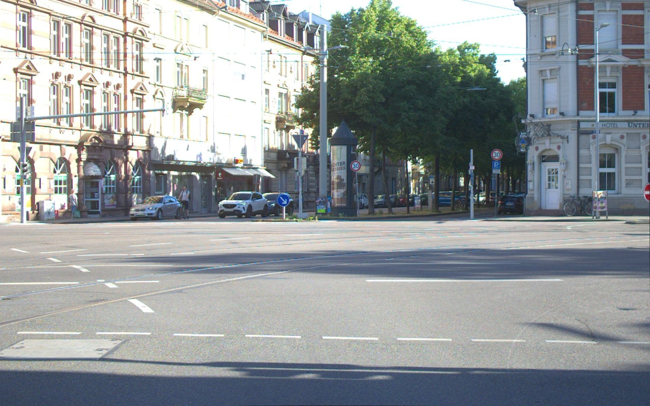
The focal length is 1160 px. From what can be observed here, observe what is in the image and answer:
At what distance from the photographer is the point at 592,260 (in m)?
21.4

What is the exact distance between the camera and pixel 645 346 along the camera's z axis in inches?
426

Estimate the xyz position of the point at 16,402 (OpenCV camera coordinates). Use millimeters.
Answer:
(-2015, 1330, 7632)

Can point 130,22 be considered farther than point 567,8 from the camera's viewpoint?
Yes

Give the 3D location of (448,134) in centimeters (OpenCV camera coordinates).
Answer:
(811, -410, 7473)

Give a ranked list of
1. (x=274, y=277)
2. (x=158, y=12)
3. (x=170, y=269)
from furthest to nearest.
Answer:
1. (x=158, y=12)
2. (x=170, y=269)
3. (x=274, y=277)

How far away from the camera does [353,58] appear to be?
68.6 m

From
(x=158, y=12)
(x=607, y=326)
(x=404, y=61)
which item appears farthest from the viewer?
(x=158, y=12)

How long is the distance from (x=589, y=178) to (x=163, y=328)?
159 ft

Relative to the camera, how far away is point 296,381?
8.61 m

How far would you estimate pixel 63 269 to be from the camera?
1881 centimetres

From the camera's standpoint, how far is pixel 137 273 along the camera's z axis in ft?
58.9

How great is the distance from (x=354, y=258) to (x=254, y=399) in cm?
1356

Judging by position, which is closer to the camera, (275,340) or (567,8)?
(275,340)

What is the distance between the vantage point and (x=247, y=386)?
8.41m

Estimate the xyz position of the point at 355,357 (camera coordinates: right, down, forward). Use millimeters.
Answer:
(274, 1334, 9789)

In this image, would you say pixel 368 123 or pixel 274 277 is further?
pixel 368 123

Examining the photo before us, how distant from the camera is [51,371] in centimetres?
871

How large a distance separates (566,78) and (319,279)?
43.8m

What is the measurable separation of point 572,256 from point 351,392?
14.8 m

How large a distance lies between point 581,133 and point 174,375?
50957 mm

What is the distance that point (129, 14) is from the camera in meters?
72.6

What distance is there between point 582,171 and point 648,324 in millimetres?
46213
